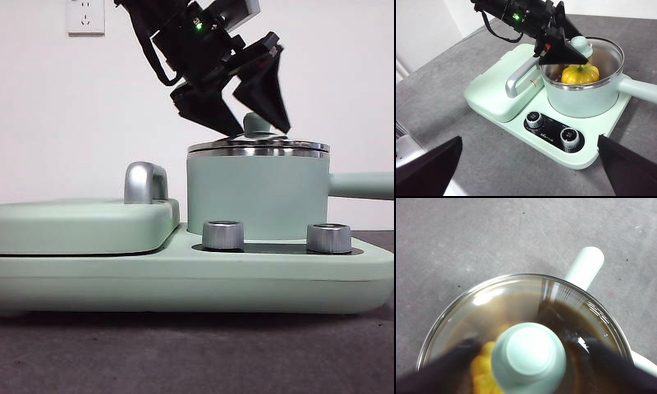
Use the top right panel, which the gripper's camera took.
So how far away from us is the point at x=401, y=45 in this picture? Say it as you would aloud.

One hundred thirty-one centimetres

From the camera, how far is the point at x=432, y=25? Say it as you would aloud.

One hundred forty centimetres

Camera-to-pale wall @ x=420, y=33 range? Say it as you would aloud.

One hundred thirty-six centimetres

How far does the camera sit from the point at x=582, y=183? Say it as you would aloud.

Thirty-four centimetres

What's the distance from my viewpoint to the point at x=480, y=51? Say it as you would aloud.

Eighty centimetres

